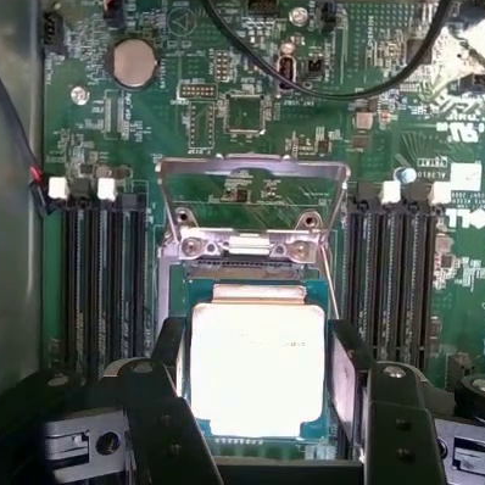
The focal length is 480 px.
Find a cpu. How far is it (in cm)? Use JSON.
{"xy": [258, 369], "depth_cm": 13.9}
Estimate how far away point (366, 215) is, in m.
0.205
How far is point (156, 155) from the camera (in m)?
0.212
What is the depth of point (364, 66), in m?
0.205
